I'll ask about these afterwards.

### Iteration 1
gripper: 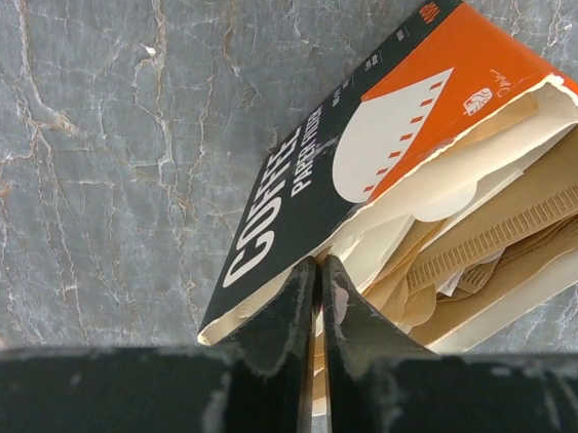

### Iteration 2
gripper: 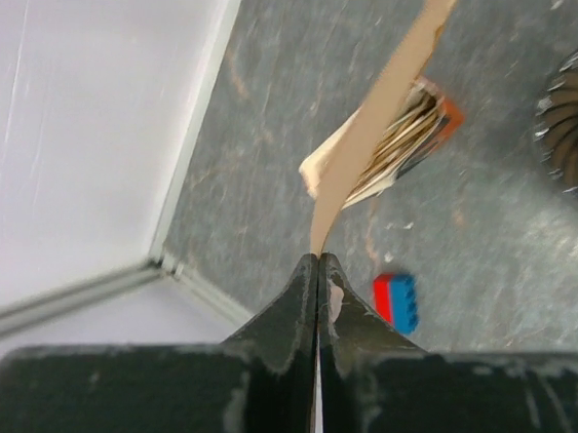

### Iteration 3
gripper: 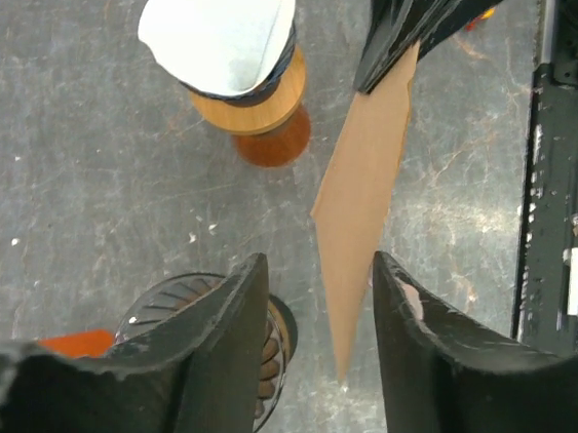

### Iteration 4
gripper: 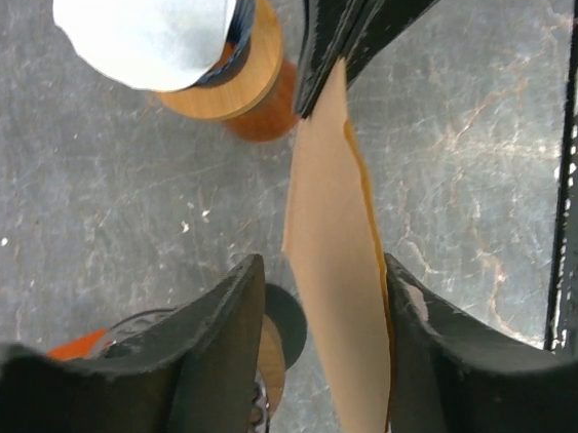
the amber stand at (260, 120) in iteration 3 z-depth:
36.3 cm.
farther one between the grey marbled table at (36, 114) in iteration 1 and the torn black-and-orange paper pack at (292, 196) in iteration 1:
The grey marbled table.
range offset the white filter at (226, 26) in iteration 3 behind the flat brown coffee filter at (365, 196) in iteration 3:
12.4 cm.
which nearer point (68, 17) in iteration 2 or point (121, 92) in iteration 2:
Point (68, 17) in iteration 2.
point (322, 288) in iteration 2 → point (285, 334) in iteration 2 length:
2.9 cm.
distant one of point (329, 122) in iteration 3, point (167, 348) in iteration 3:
Point (329, 122) in iteration 3.
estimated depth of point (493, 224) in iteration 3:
46.3 cm.
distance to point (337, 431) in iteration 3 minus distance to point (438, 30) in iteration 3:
28.1 cm.
